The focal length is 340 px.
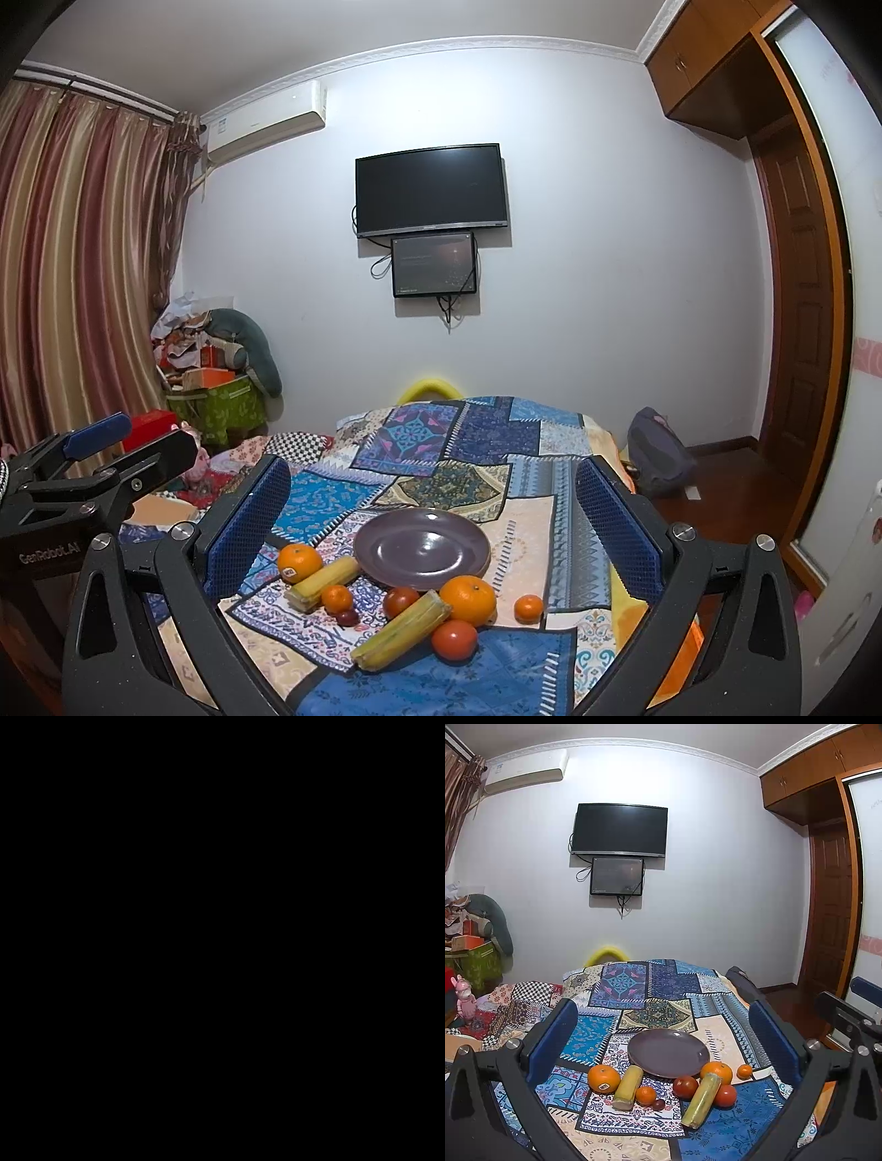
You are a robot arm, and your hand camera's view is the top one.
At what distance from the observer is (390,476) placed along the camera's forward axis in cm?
71.7

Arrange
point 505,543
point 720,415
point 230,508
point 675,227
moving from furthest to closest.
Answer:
point 720,415 → point 675,227 → point 505,543 → point 230,508

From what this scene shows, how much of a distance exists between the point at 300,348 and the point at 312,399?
0.288m

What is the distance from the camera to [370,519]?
52.4 centimetres

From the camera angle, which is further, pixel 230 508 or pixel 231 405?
pixel 231 405

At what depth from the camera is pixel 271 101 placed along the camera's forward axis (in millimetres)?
1391

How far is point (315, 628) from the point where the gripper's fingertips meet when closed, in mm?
321

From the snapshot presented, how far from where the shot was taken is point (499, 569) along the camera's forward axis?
0.403 metres

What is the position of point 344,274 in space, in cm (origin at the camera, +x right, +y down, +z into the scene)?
(-45.2, -47.3, 168.2)

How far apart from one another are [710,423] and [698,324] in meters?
0.623

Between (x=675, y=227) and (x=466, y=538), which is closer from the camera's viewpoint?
(x=466, y=538)

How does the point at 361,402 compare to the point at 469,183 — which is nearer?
the point at 469,183

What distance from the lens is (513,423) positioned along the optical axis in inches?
32.85

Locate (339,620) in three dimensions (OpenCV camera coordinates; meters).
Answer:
(-0.101, 0.284, 0.290)

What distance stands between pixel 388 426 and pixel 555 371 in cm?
105.5

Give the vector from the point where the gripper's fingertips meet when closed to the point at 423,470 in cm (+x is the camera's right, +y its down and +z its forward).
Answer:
(-1.9, 19.2, 58.9)

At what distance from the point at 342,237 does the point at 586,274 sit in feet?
4.057

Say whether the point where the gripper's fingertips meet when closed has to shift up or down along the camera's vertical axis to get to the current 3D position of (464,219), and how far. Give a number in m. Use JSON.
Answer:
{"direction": "up", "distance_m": 0.709}

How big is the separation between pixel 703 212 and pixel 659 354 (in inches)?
35.06

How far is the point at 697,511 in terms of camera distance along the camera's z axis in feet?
3.620

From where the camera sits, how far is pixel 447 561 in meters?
0.421

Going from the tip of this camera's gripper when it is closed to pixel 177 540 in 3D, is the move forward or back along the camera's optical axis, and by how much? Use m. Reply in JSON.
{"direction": "back", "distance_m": 0.069}

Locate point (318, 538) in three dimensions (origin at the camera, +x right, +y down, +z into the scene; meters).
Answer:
(-0.177, 0.272, 0.465)

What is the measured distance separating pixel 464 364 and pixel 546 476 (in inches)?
42.23

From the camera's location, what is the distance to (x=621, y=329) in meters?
1.516

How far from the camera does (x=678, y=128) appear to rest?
1216 mm

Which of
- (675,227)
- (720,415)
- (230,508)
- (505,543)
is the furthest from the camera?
(720,415)
